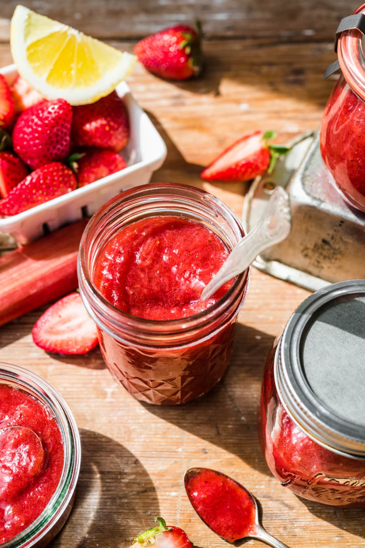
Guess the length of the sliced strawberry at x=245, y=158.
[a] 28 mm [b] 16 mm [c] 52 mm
c
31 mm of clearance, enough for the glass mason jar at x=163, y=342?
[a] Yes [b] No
b
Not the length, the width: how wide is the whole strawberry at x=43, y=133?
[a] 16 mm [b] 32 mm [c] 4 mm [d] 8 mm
b
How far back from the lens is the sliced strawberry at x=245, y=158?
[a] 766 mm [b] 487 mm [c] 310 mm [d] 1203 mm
b
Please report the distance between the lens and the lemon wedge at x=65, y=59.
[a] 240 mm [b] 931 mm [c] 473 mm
c
